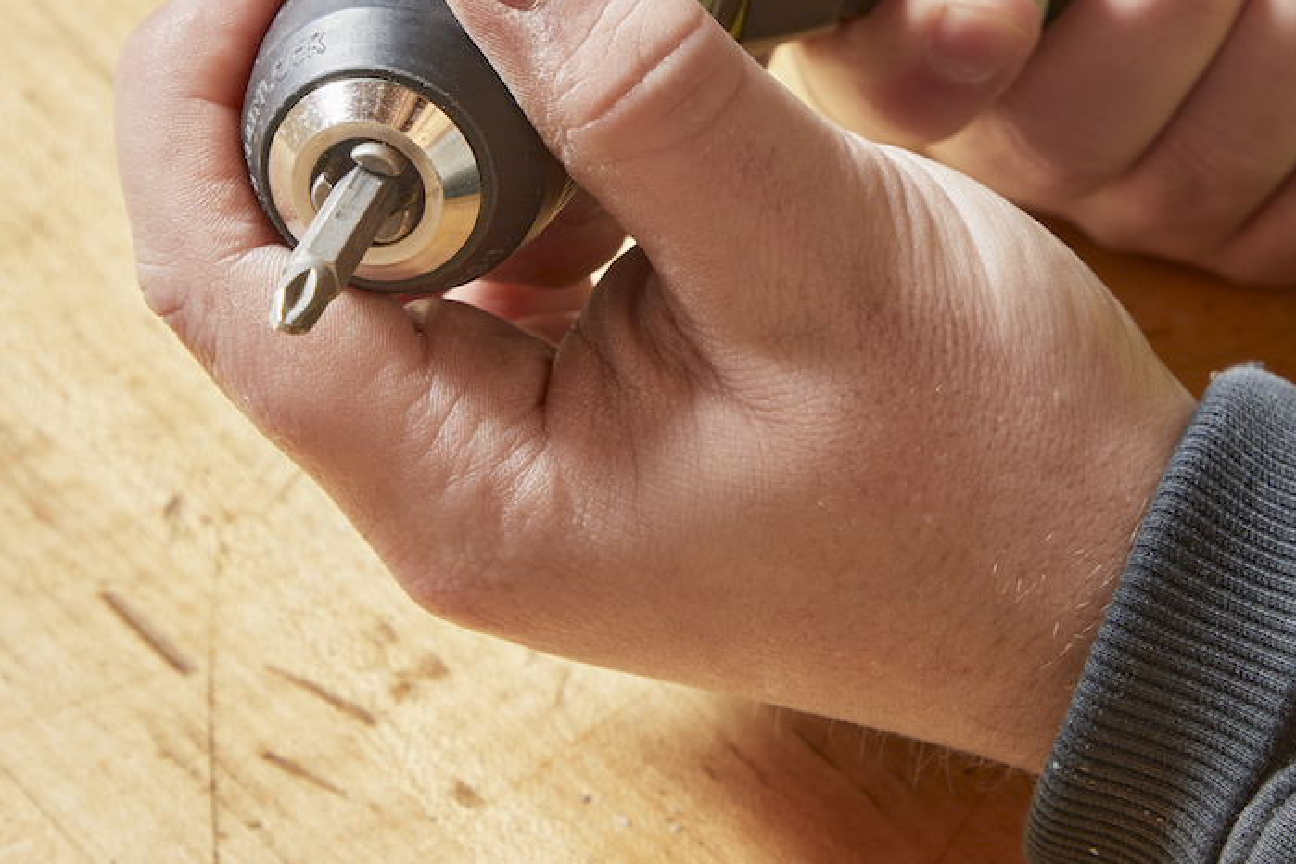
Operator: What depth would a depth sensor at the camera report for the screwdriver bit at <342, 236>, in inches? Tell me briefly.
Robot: Roughly 8.9 inches from the viewpoint.
